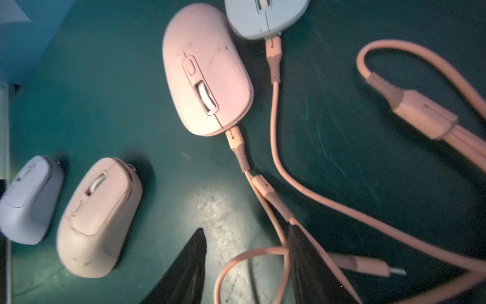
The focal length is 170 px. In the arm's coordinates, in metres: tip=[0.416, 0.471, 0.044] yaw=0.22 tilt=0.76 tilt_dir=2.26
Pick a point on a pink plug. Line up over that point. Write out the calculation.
Pink plug: at (274, 55)
Going straight down, the gripper lands at: (257, 229)
Error right in the picture ≈ 0.016 m
Error up in the picture ≈ 0.112 m
Picture right, in the arm's axes = (cos(yaw), sin(yaw)) = (cos(0.22), sin(0.22)) = (0.976, 0.218)
Picture up, in the arm's axes = (-sin(yaw), cos(yaw)) = (-0.218, 0.976)
Move = error right × picture right + error up × picture up = 0.016 × (0.976, 0.218) + 0.112 × (-0.218, 0.976) = (-0.009, 0.113) m
Target = tip + move = (0.416, 0.471) + (-0.009, 0.113) = (0.407, 0.584) m
Length of the move = √((-0.009)² + 0.113²) = 0.113 m
Lined up to begin with (within 0.02 m)? 0.113 ≥ 0.02, so no
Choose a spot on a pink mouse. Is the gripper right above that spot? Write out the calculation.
Pink mouse: at (207, 71)
Going straight down, the gripper lands at: (257, 229)
Error right in the picture ≈ -0.024 m
Error up in the picture ≈ 0.096 m
Picture right, in the arm's axes = (cos(yaw), sin(yaw)) = (cos(0.22), sin(0.22)) = (0.976, 0.218)
Picture up, in the arm's axes = (-sin(yaw), cos(yaw)) = (-0.218, 0.976)
Move = error right × picture right + error up × picture up = -0.024 × (0.976, 0.218) + 0.096 × (-0.218, 0.976) = (-0.044, 0.088) m
Target = tip + move = (0.416, 0.471) + (-0.044, 0.088) = (0.372, 0.559) m
Length of the move = √((-0.044)² + 0.088²) = 0.098 m
Lined up (within 0.02 m)? 0.098 ≥ 0.02, so no
